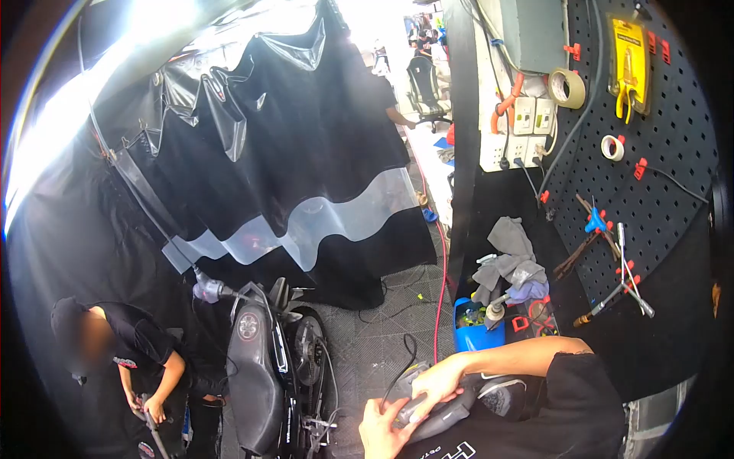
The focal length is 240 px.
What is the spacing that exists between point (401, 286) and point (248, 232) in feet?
4.787

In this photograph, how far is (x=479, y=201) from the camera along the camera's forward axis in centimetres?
80.1

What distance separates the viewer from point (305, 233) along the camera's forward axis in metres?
1.244

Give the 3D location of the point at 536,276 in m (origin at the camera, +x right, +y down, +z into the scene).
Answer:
(0.596, 0.178, 0.663)

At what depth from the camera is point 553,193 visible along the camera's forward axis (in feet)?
1.870

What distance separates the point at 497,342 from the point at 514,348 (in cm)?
96.1

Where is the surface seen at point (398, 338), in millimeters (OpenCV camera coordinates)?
(209, 780, 1491)

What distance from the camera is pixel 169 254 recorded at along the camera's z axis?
1179 millimetres

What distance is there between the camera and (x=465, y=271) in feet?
3.790

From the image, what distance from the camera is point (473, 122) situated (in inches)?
23.99

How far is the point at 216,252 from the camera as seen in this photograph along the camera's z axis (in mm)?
1401

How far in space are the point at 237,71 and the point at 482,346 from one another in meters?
1.641

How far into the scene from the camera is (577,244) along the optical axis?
1.564 ft

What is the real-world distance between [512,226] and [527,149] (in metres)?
0.347

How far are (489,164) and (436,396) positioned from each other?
2.107 ft

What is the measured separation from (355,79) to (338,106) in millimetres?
116

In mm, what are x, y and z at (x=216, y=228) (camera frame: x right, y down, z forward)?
(-835, 15, 1097)

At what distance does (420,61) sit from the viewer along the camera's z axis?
280.4 centimetres
